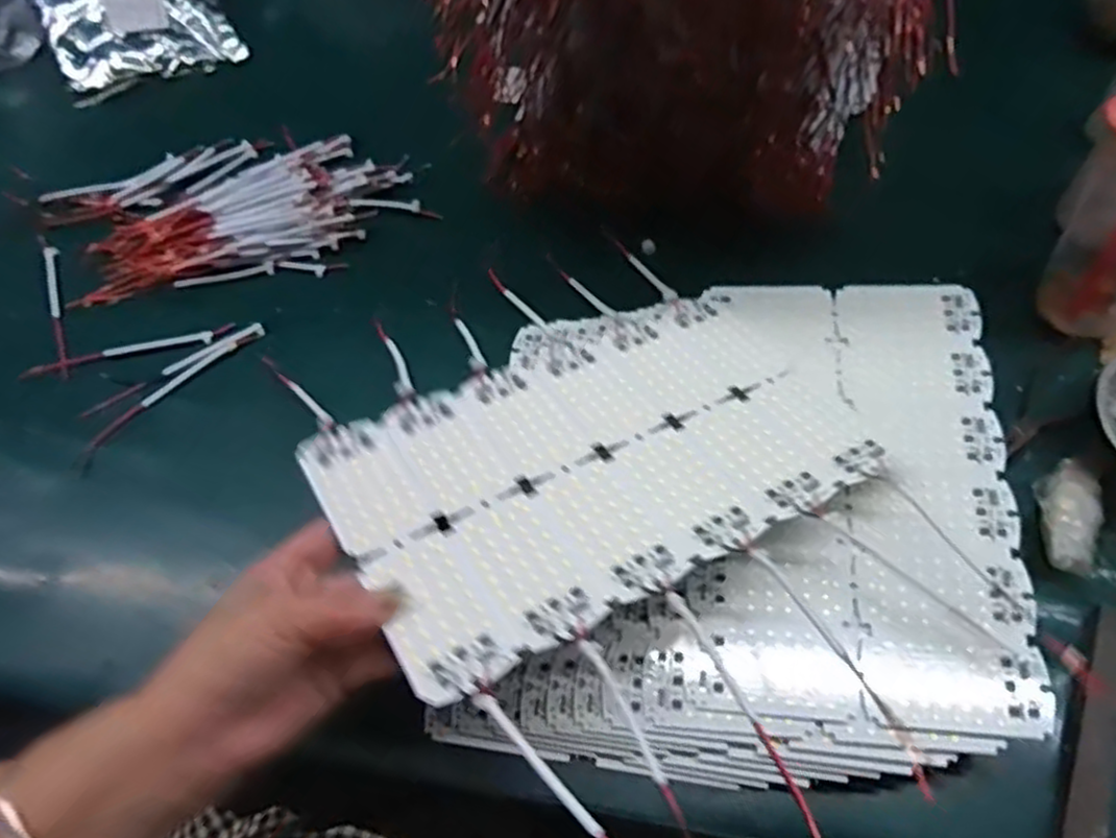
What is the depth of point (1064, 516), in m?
0.45
